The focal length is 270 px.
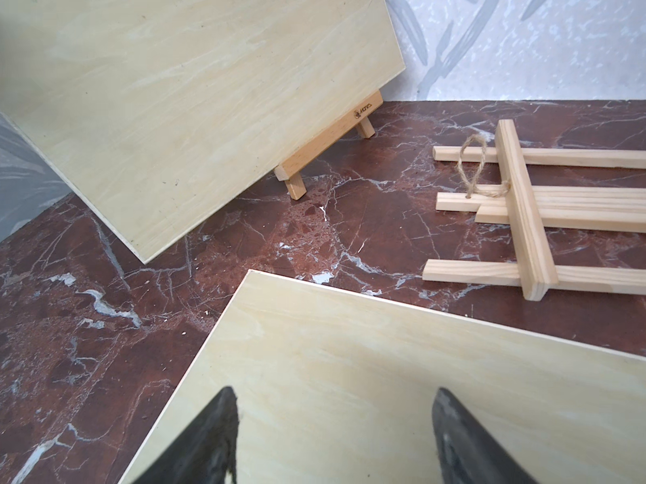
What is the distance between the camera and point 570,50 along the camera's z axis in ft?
1.224

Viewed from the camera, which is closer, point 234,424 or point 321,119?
point 234,424

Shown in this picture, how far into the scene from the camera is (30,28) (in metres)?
0.212

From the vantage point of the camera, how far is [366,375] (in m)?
0.198

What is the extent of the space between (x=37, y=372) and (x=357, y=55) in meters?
0.500

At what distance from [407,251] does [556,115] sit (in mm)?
301

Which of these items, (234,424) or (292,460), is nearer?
(234,424)

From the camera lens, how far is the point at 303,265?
0.949ft

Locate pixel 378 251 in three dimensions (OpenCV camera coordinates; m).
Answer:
(0.057, 0.009, 0.280)

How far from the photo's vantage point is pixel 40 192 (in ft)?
1.757

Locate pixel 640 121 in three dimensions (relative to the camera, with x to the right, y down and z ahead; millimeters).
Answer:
(387, -137, 319)

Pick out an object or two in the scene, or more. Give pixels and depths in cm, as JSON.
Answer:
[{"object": "small wooden easel", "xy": [328, 139], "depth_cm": 34.9}, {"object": "folded easel", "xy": [582, 210], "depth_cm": 24.1}]

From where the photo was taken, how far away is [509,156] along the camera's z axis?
274mm

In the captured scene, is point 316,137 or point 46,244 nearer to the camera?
point 316,137

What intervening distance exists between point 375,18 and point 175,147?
12.96 inches

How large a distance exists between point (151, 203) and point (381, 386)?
9.96 inches

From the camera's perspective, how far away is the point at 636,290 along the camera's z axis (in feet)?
0.632

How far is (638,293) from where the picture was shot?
19.3cm
